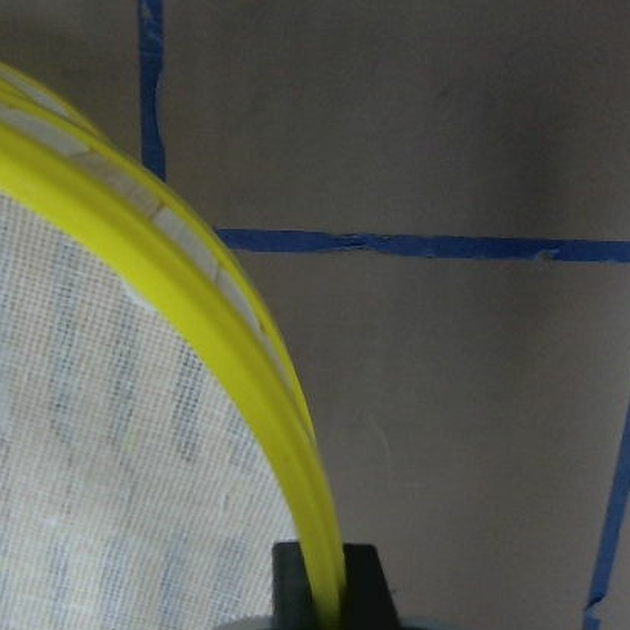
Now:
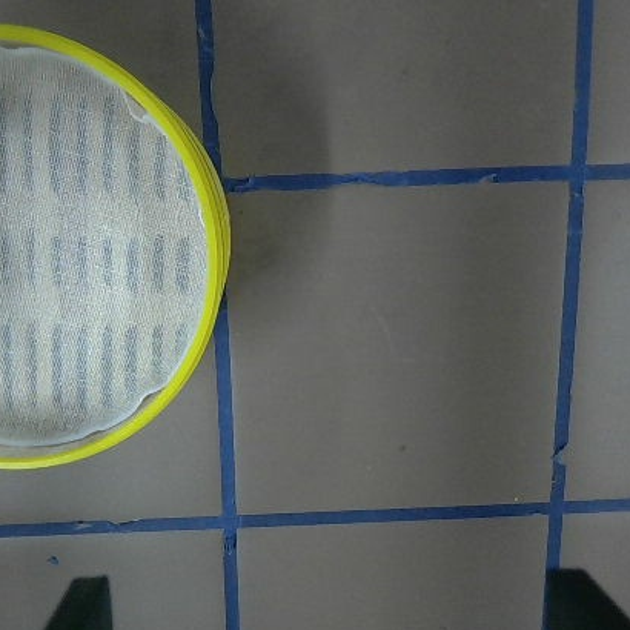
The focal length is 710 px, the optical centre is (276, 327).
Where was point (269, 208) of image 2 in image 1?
hidden
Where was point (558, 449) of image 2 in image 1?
[593, 601]
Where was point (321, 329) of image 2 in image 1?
hidden
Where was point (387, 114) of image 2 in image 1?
[414, 154]
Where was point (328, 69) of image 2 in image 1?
[333, 82]
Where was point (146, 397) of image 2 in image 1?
hidden
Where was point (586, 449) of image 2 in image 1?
[627, 602]
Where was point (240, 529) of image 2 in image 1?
out of view
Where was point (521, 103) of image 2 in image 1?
[606, 152]
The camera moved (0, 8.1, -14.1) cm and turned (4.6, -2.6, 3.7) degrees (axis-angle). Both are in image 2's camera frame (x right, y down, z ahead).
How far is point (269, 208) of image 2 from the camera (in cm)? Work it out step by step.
Match in image 1: hidden, so can't triangulate
Depth by eye: about 46.5 cm
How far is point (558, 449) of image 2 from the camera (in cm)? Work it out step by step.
Match in image 1: (593, 601)
Lens distortion: small
Corrected for the turn = (593, 601) rotated by (-4.6, 2.6, -3.7) degrees = (664, 652)
Disparity in y = 652 - 449 = 203 px
Pixels from centre = 652 - 327 = 325 px
Depth = (focal length * move down - pixels from centre * move ahead) / disparity = (710 * 8.1 - 325 * (-14.1)) / 203 = (5751 - (-4582.5)) / 203 = 10333.5 / 203 = 50.9 cm
